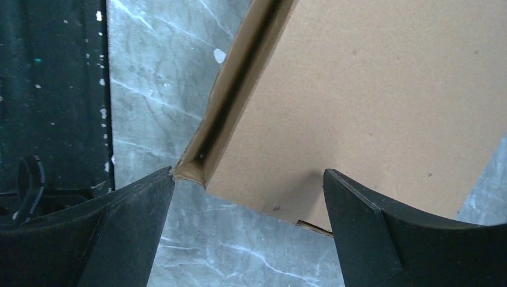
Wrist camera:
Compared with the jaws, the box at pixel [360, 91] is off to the right.
